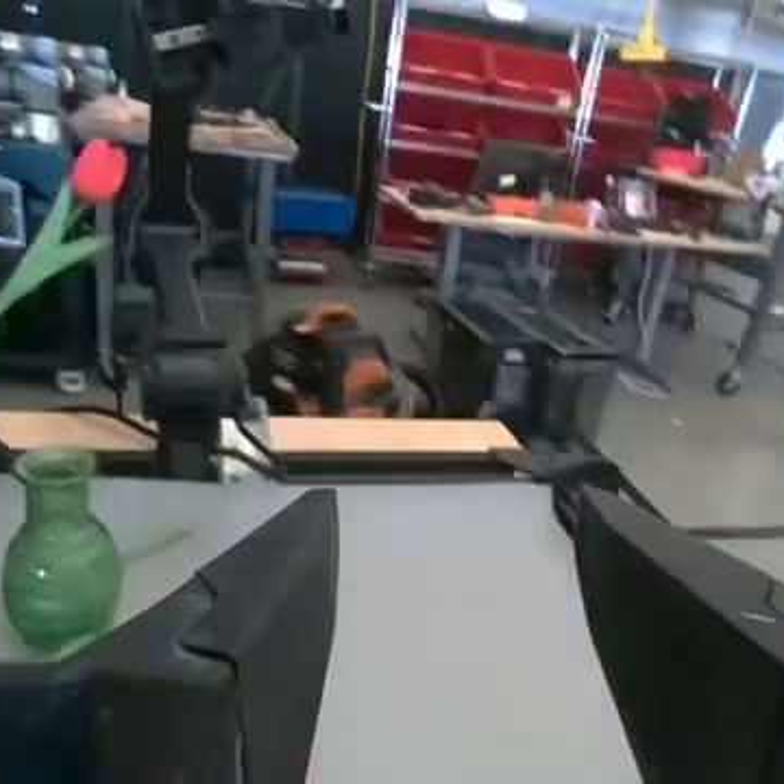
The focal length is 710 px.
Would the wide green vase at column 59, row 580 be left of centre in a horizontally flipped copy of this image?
no
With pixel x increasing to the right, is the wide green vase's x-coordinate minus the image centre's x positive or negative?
negative
